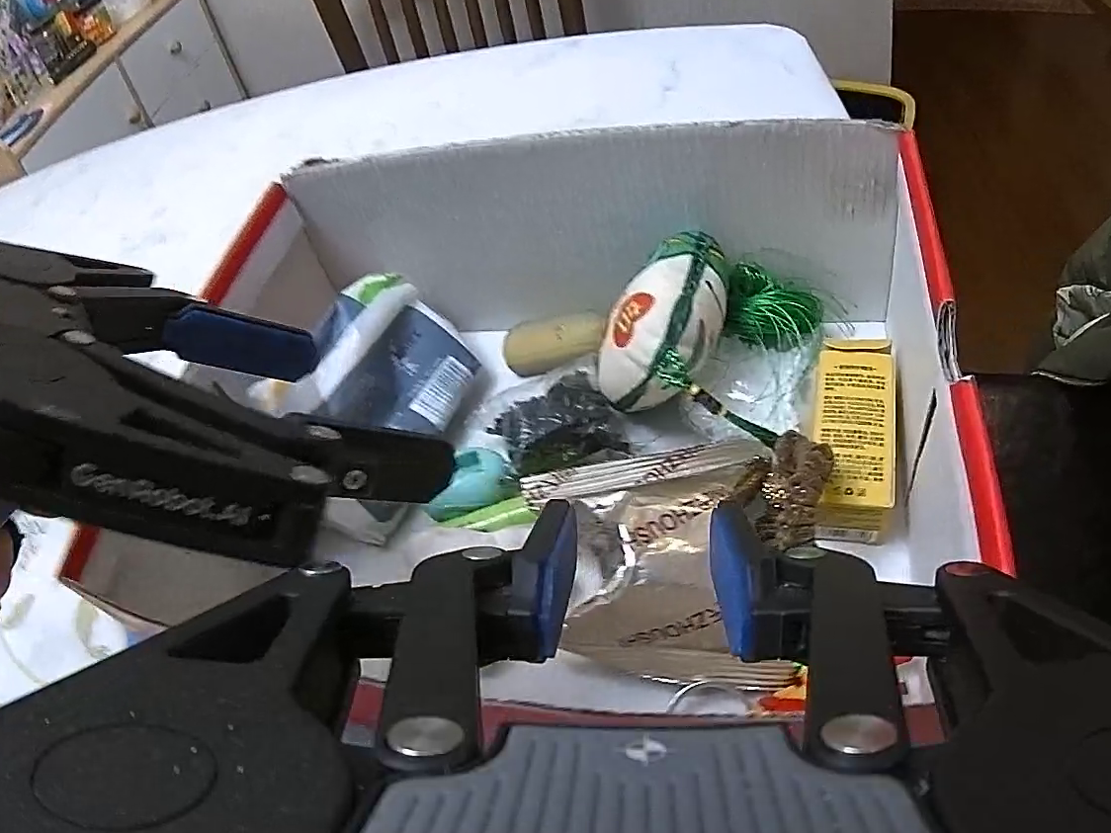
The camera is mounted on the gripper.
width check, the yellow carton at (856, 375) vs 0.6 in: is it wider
yes
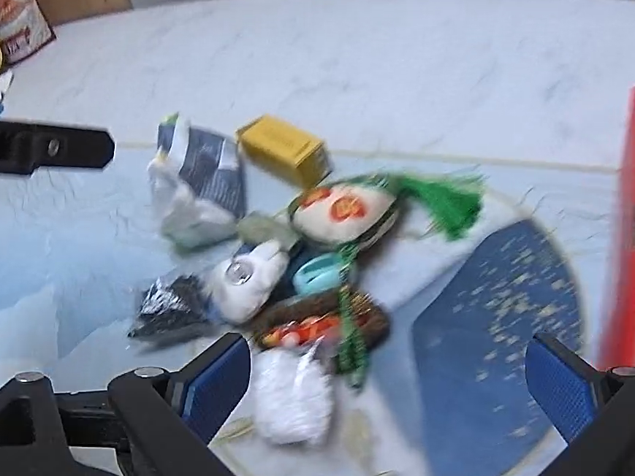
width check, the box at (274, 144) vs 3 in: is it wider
no
